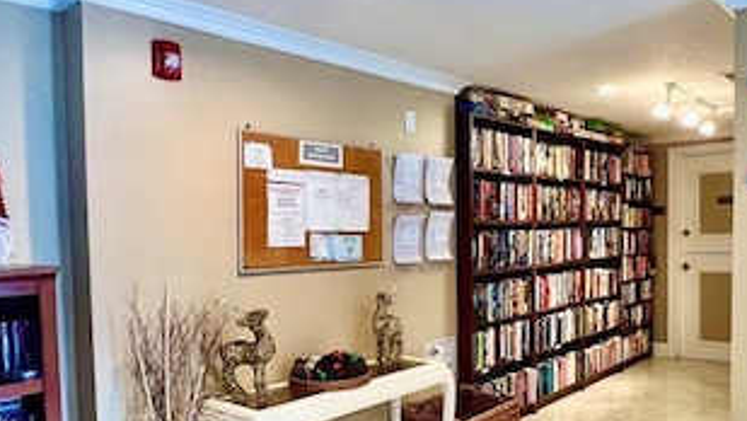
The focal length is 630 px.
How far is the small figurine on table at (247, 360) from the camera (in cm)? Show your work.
Edge pixels: (254, 309), (241, 403)
True span ≈ 36.5 cm
Apparent span = sqrt((254 - 241)^2 + (403 - 309)^2) = 95 px
Depth = focal length * true span / apparent span = 630 * 36.5 / 95 = 242.1 cm
